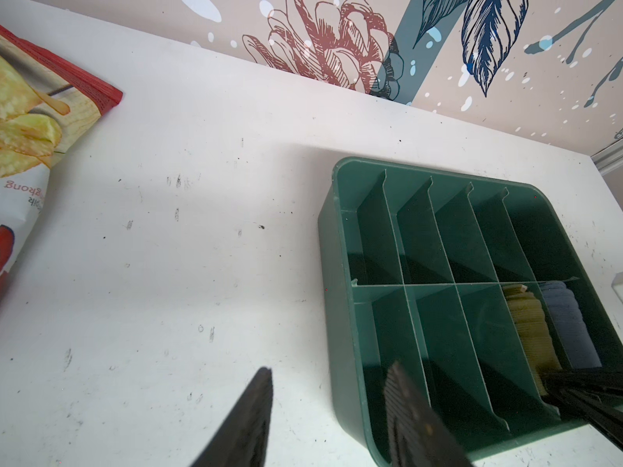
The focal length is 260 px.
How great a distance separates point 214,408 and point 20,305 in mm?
164

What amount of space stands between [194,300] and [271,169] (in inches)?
6.44

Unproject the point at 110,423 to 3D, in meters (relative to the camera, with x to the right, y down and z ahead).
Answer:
(-0.143, 0.127, 0.202)

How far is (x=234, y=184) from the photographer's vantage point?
30.7 centimetres

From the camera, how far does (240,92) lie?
1.201ft

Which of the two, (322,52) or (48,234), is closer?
(48,234)

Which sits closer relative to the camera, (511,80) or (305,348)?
(305,348)

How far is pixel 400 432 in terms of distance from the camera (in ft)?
0.26

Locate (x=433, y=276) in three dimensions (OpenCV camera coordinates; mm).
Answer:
(131, 42, 273)

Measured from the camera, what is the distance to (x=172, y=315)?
23.9 cm

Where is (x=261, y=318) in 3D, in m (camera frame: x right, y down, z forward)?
(-0.046, 0.075, 0.256)

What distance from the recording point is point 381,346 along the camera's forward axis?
26.7 cm

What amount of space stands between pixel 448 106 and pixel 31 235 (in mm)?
611

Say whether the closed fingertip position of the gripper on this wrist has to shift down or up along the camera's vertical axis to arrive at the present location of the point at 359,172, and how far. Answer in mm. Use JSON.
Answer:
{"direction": "up", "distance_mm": 108}

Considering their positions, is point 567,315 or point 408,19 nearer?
point 567,315

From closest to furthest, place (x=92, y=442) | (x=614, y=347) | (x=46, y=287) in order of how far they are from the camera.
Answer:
(x=92, y=442) < (x=46, y=287) < (x=614, y=347)

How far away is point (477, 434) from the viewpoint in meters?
0.20

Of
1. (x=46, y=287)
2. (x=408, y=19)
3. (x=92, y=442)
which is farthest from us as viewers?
(x=408, y=19)

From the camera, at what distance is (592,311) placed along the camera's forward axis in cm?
27.2

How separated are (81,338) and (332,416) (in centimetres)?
21.2

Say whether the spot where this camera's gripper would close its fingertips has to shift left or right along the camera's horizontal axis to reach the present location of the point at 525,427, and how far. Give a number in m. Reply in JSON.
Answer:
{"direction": "right", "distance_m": 0.164}

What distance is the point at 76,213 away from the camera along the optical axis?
25.2 centimetres

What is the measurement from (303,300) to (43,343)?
0.20m

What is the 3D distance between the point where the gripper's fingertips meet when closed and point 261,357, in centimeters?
16.5

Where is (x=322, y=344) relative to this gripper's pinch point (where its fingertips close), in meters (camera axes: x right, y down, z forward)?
(0.006, 0.053, 0.166)

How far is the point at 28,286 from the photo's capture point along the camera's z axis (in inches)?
8.75

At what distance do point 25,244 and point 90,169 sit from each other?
8.0cm
